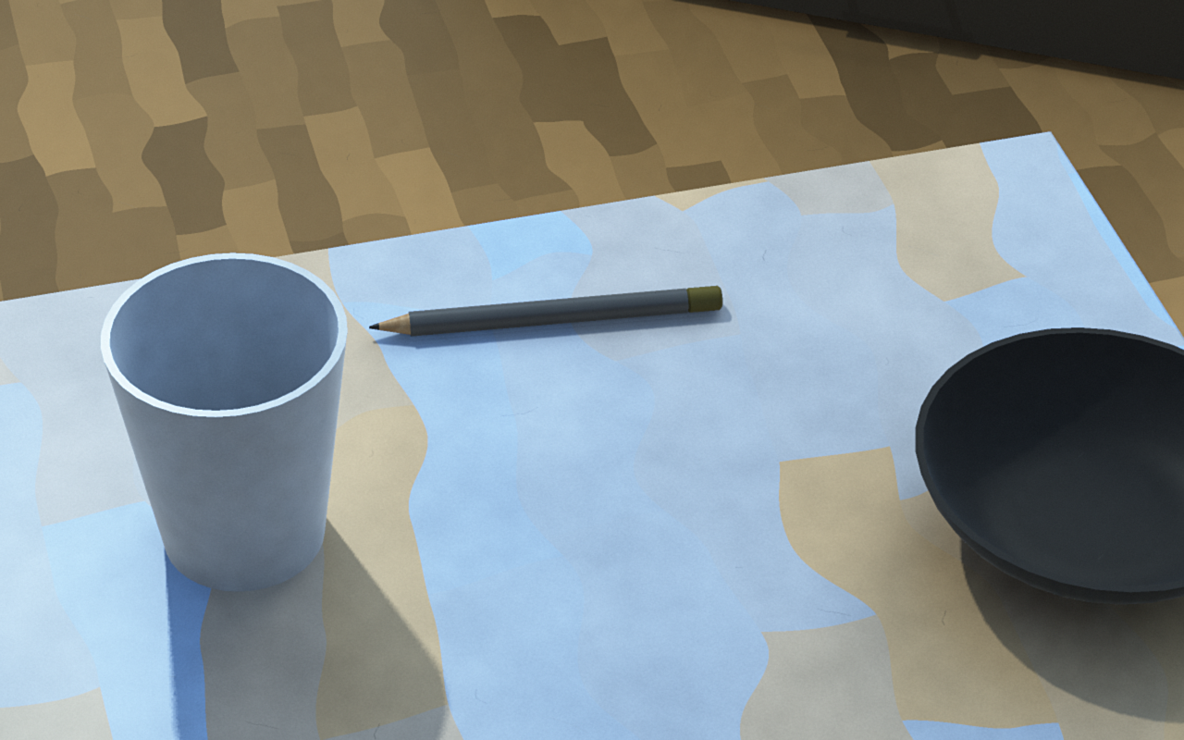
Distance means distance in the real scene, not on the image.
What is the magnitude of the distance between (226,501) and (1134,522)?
333 millimetres

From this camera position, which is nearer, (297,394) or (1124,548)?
(297,394)

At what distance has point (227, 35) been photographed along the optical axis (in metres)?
2.284

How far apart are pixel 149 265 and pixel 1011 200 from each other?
3.428 ft

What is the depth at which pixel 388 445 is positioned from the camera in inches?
40.91

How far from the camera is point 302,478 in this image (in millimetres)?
951

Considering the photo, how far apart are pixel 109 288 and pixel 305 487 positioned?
0.190m

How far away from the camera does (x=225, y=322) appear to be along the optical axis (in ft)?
3.219

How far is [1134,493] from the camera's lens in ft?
3.350

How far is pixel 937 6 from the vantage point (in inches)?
88.76

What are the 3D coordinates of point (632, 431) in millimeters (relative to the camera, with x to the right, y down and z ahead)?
(15, 23, 1047)

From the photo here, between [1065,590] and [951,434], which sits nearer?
[1065,590]

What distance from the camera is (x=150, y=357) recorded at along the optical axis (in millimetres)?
970

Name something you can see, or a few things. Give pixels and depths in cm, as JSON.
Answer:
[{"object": "bowl", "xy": [1065, 461], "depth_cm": 103.3}]

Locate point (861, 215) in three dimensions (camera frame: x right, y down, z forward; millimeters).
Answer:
(113, -65, 1145)

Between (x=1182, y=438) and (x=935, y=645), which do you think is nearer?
(x=935, y=645)

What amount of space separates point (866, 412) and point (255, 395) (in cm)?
23.5

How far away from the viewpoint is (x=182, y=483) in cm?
93.9
